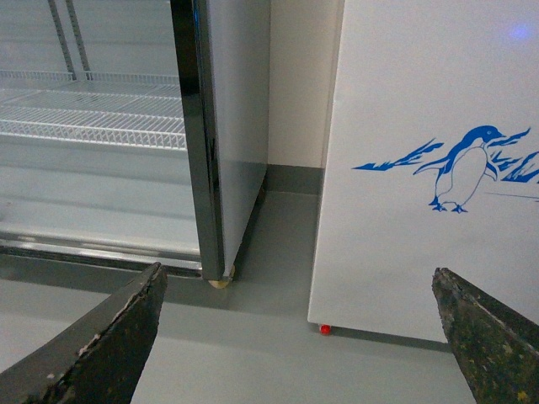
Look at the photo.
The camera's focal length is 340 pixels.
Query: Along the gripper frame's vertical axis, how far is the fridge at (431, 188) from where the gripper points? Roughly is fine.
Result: Down by 130 millimetres.
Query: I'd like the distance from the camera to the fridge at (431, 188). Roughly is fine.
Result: Around 439 millimetres.
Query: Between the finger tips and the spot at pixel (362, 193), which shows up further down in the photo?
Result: The finger tips.
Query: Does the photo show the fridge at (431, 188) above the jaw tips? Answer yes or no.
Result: Yes.
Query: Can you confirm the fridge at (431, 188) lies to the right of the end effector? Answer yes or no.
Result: Yes.
